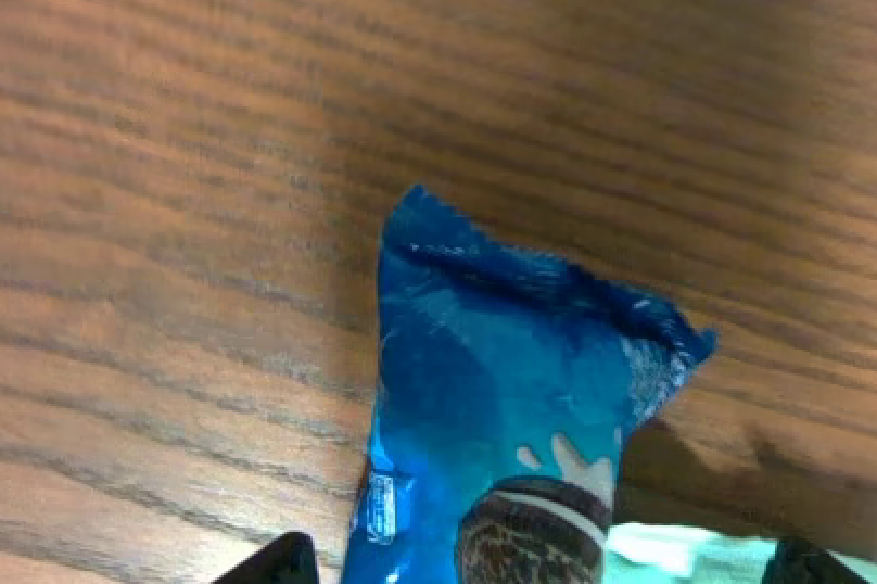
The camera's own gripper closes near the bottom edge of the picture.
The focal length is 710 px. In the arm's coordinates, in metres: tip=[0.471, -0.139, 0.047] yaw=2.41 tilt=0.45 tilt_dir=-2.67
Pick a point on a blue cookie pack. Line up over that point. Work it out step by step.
Blue cookie pack: pixel (539, 357)
Spot straight below the gripper: (519, 549)
Offset right in the image ≈ 0.004 m
Offset up in the image ≈ 0.027 m
Image right, in the arm's axes = (cos(yaw), sin(yaw)) = (cos(2.41), sin(2.41)) = (-0.744, 0.668)
Image up, in the arm's axes = (-sin(yaw), cos(yaw)) = (-0.668, -0.744)
Move = offset right × image right + offset up × image up = 0.004 × (-0.744, 0.668) + 0.027 × (-0.668, -0.744) = (-0.021, -0.017) m
New position = tip + move = (0.471, -0.139) + (-0.021, -0.017) = (0.450, -0.156) m
Distance to move = √((-0.021)² + (-0.017)²) = 0.027 m
Lined up to begin with (within 0.02 m)? 0.027 ≥ 0.02, so no
